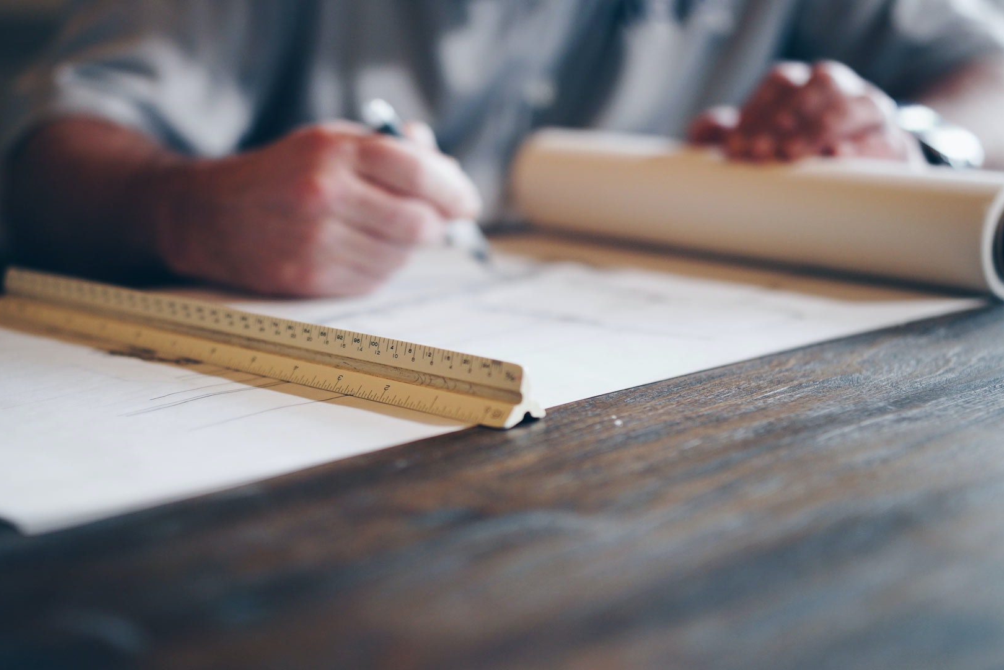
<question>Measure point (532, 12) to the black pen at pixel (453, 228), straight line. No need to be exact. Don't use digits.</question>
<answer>two hundred thirty-two millimetres</answer>
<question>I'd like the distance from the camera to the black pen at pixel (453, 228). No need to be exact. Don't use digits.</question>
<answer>six hundred twenty-five millimetres</answer>
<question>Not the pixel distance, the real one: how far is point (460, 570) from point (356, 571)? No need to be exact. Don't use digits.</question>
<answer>twenty-six millimetres</answer>
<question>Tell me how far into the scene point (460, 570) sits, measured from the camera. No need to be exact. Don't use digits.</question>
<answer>three hundred twenty-two millimetres</answer>
